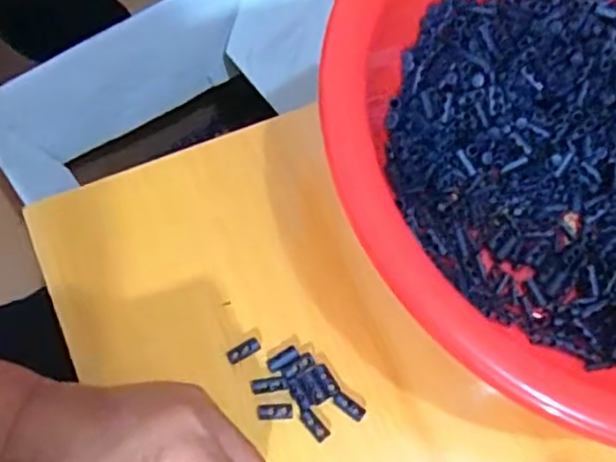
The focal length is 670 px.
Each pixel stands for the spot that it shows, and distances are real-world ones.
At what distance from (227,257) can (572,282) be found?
0.204 m

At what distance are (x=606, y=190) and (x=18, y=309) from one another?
0.382 meters

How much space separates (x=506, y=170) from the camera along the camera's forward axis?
1.349ft

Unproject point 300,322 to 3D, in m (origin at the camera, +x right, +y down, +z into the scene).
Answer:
(-0.005, 0.053, 0.387)

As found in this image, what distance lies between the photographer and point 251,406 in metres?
0.368

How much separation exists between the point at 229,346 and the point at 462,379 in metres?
0.133

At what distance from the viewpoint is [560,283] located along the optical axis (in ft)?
1.287

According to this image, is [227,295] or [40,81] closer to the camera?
[227,295]

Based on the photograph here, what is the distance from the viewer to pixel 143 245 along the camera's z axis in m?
0.395

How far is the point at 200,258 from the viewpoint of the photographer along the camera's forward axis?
393 millimetres

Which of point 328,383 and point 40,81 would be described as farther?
point 40,81

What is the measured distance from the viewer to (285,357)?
0.376 metres

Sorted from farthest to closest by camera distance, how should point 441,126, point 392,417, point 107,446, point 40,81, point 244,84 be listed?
point 244,84
point 40,81
point 441,126
point 392,417
point 107,446

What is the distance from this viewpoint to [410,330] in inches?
15.08

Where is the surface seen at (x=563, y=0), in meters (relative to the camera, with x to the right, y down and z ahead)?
(0.166, -0.150, 0.431)

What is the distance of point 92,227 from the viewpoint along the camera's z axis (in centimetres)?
40.2

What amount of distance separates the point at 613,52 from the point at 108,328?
34.7 cm

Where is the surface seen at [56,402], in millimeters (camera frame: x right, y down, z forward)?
(-118, 81, 319)

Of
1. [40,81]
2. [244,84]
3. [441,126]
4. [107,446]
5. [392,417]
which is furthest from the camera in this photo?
[244,84]

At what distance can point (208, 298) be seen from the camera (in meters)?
0.389

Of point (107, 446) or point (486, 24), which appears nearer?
point (107, 446)

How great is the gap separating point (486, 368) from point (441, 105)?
0.186 meters

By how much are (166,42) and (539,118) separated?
0.475 m
